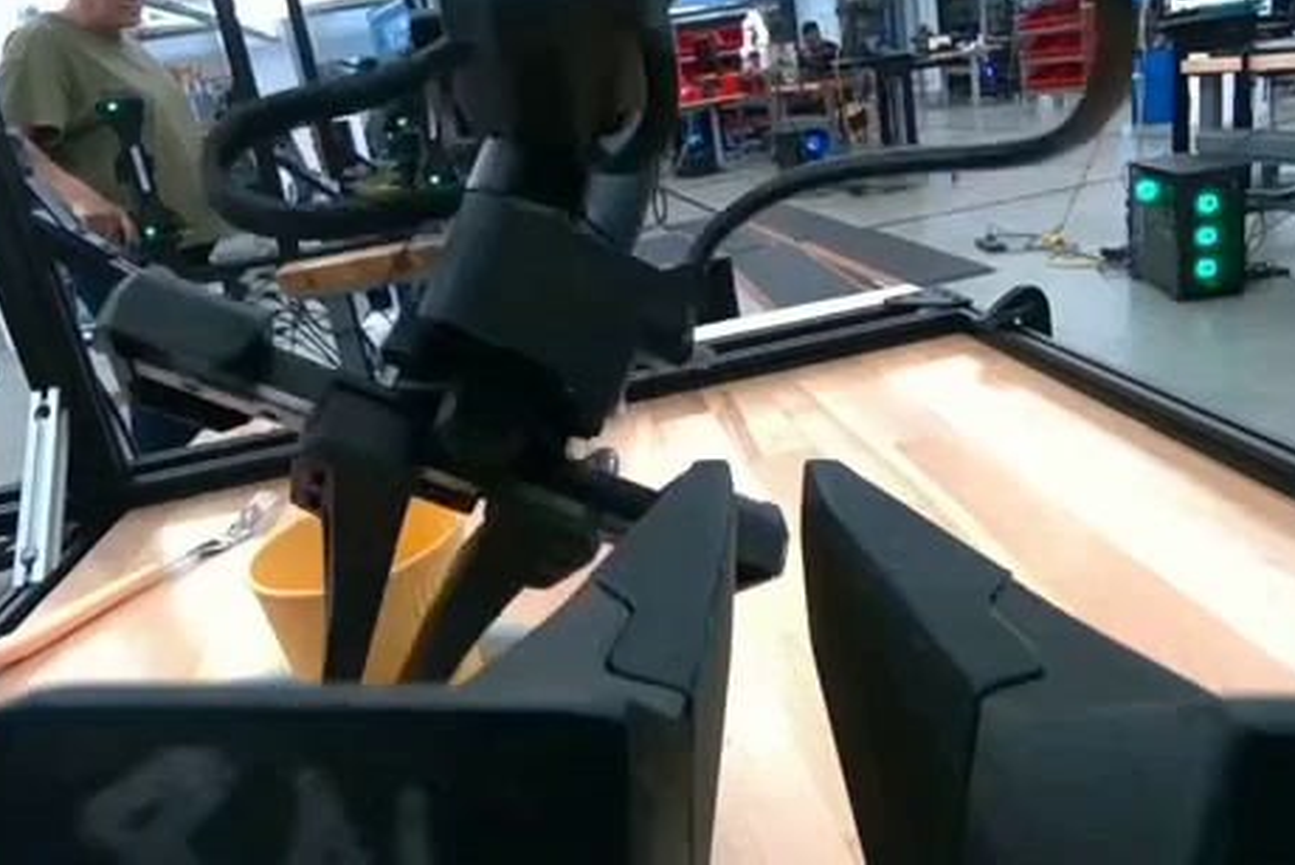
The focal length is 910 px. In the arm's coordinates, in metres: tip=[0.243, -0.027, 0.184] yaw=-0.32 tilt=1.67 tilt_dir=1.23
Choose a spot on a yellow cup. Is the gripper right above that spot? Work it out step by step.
Yellow cup: pixel (291, 556)
Going straight down, the gripper lands: below the image
Gap right in the image ~ -0.188 m
Gap up in the image ~ 0.233 m
Image right, in the arm's axes = (cos(yaw), sin(yaw)) = (cos(-0.32), sin(-0.32)) = (0.949, -0.315)
Image up, in the arm's axes = (-sin(yaw), cos(yaw)) = (0.315, 0.949)
Move = gap right * image right + gap up * image up = -0.188 * (0.949, -0.315) + 0.233 * (0.315, 0.949) = (-0.105, 0.280) m
Goal = tip + move = (0.243, -0.027) + (-0.105, 0.280) = (0.138, 0.253) m
Distance to move = sqrt((-0.105)**2 + 0.280**2) = 0.299 m
Lined up (within 0.02 m)? 0.299 >= 0.02, so no
